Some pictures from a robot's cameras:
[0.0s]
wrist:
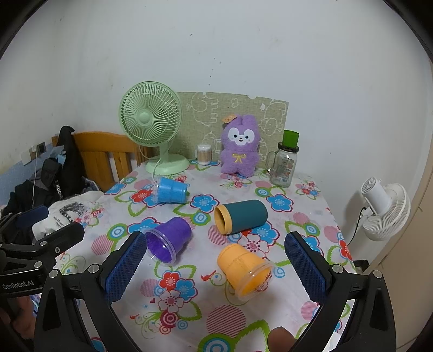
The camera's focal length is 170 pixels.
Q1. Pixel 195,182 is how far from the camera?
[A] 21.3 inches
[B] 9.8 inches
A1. A

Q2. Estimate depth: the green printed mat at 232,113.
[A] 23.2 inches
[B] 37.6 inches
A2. A

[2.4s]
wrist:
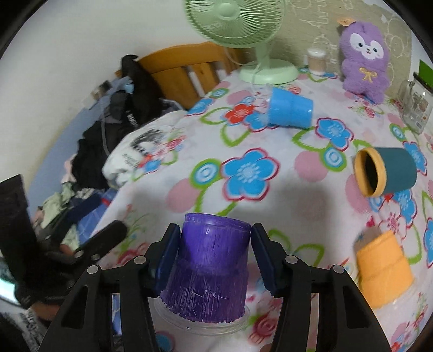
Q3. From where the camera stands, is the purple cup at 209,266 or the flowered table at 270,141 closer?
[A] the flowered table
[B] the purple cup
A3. B

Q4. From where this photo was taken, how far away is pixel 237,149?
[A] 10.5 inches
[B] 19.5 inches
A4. A

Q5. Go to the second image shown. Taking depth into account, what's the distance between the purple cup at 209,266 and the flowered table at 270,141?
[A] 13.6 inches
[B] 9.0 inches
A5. B

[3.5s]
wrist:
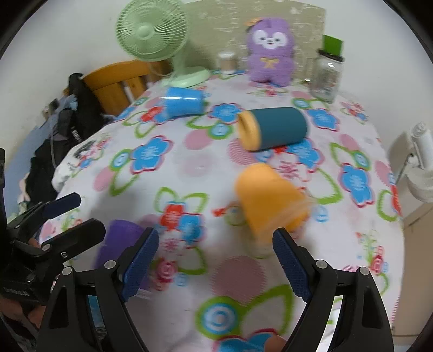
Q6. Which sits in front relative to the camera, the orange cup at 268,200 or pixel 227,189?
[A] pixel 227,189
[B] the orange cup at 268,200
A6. B

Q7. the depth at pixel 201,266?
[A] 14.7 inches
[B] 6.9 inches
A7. B

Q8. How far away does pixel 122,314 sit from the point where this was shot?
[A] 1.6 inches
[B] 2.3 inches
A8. A

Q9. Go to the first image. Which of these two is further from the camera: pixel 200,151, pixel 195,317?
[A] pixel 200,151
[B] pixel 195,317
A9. A

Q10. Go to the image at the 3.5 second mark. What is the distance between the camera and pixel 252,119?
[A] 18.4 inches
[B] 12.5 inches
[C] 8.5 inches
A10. C

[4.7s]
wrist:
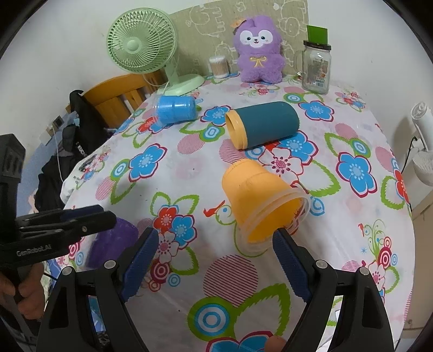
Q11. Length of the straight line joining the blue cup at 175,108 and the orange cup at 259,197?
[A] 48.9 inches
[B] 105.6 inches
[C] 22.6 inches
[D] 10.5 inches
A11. D

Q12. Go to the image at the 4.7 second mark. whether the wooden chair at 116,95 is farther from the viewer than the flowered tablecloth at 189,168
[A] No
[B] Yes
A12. B

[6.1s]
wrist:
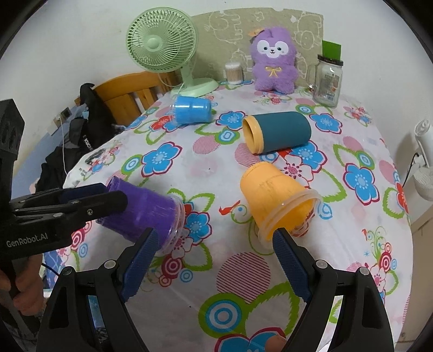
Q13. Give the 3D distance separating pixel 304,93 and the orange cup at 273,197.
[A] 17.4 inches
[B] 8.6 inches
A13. A

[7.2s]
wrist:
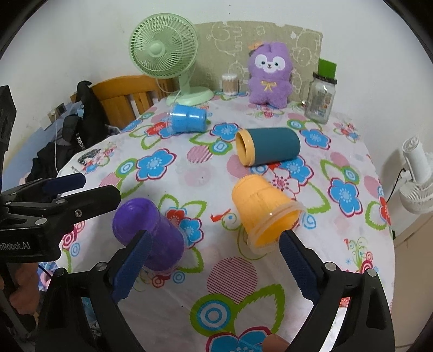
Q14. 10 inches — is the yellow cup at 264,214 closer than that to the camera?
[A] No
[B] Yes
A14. B

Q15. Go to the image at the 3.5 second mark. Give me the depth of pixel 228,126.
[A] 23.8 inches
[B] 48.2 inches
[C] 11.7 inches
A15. C

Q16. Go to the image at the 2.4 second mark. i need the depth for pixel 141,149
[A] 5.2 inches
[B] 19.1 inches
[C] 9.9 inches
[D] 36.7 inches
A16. B

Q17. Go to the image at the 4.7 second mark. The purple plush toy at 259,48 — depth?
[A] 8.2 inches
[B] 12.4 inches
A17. B

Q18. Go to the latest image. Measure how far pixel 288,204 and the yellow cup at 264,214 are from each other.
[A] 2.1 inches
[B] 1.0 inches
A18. B

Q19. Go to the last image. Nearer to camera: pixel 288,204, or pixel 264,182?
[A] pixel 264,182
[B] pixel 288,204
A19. B

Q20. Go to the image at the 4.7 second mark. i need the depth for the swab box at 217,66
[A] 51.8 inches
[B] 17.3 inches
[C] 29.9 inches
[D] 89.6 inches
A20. B

